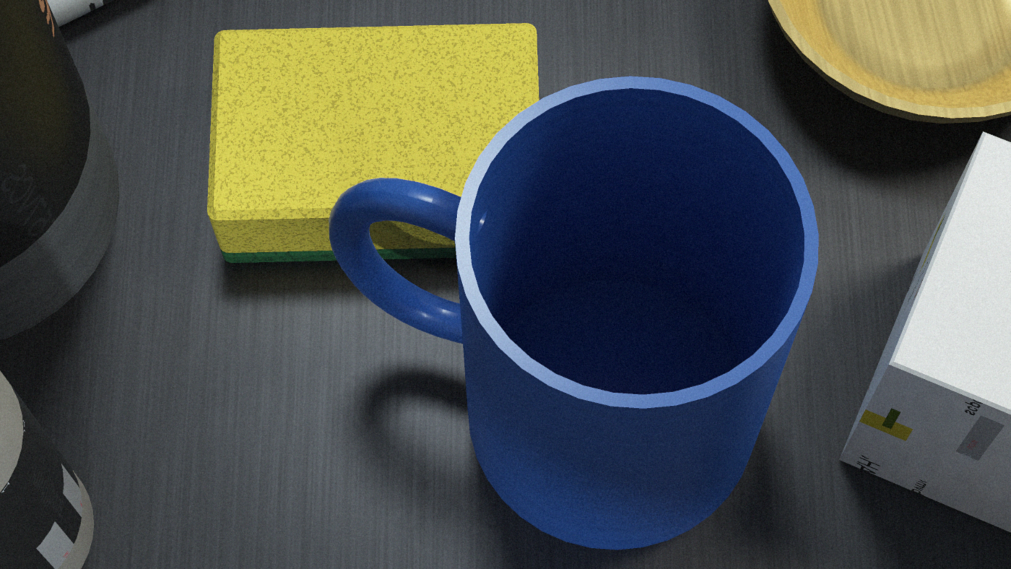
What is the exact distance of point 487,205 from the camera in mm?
430

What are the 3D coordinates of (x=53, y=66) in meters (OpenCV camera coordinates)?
(-0.110, -0.053, 0.461)

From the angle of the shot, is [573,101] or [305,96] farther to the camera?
[305,96]

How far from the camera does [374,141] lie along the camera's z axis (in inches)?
20.05

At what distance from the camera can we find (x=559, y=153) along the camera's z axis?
443mm

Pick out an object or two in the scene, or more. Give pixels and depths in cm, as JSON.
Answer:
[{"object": "mug", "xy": [609, 296], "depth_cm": 52.1}]

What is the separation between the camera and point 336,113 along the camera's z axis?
20.19 inches

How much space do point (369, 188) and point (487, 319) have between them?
0.172 ft

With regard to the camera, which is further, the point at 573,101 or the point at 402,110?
the point at 402,110

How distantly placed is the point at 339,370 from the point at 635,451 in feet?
0.405

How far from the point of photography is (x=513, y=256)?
479mm

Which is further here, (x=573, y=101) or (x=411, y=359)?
(x=411, y=359)

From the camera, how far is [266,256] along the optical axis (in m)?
0.526

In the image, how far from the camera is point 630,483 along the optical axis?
0.442 meters

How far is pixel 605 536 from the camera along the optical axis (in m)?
0.486

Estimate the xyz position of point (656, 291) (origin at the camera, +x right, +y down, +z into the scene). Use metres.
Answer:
(0.042, 0.002, 0.522)

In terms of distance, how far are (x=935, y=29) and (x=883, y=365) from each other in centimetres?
12.8

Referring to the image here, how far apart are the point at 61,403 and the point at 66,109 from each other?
3.40 inches
